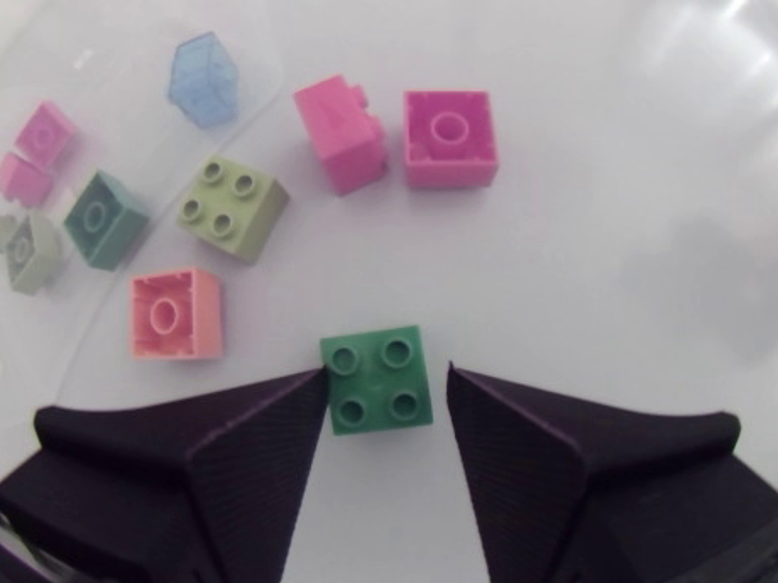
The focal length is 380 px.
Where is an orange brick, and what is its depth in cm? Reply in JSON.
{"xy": [175, 316], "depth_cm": 12.7}
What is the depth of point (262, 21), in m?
0.168
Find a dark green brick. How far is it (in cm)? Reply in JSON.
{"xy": [107, 220], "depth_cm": 12.9}
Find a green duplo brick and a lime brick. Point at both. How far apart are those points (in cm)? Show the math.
Green duplo brick: at (379, 381), depth: about 11.3 cm
Lime brick: at (235, 207), depth: about 12.8 cm
Offset across the image: about 7.6 cm
Depth offset = 12.8 - 11.3 = 1.5 cm
Straight-line distance = sqrt(offset across the image^2 + depth offset^2) = sqrt(7.6^2 + 1.5^2) = 7.7 cm
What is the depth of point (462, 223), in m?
0.140
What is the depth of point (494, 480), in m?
0.068
